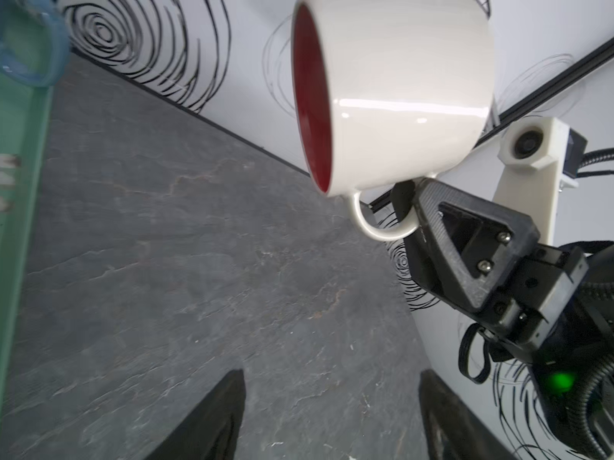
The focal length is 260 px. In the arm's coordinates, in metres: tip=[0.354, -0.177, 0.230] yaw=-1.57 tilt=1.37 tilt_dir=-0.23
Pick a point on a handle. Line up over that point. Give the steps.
Handle: pixel (392, 234)
Going straight down, the gripper lands at: (112, 456)
Offset right in the image ≈ 0.027 m
Offset up in the image ≈ 0.076 m
Image right, in the arm's axes = (cos(yaw), sin(yaw)) = (cos(-1.57), sin(-1.57)) = (0.001, -1.000)
Image up, in the arm's axes = (-sin(yaw), cos(yaw)) = (1.000, 0.001)
Move = offset right · image right + offset up · image up = 0.027 · (0.001, -1.000) + 0.076 · (1.000, 0.001) = (0.076, -0.027) m
Target = tip + move = (0.354, -0.177) + (0.076, -0.027) = (0.430, -0.204) m
Length of the move = √(0.076² + (-0.027)²) = 0.081 m
Lined up before moving (within 0.02 m)? 0.081 ≥ 0.02, so no
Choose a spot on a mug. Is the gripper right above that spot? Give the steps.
Mug: pixel (392, 64)
Going straight down, the gripper lands at: (112, 456)
Offset right in the image ≈ -0.042 m (measured parallel to the ground, though from here the point appears right of the landing spot)
Offset up in the image ≈ 0.077 m
Image right, in the arm's axes = (cos(yaw), sin(yaw)) = (cos(-1.57), sin(-1.57)) = (0.001, -1.000)
Image up, in the arm's axes = (-sin(yaw), cos(yaw)) = (1.000, 0.001)
Move = offset right · image right + offset up · image up = -0.042 · (0.001, -1.000) + 0.077 · (1.000, 0.001) = (0.077, 0.042) m
Target = tip + move = (0.354, -0.177) + (0.077, 0.042) = (0.431, -0.135) m
Length of the move = √(0.077² + 0.042²) = 0.088 m
Lined up (within 0.02 m)? 0.088 ≥ 0.02, so no
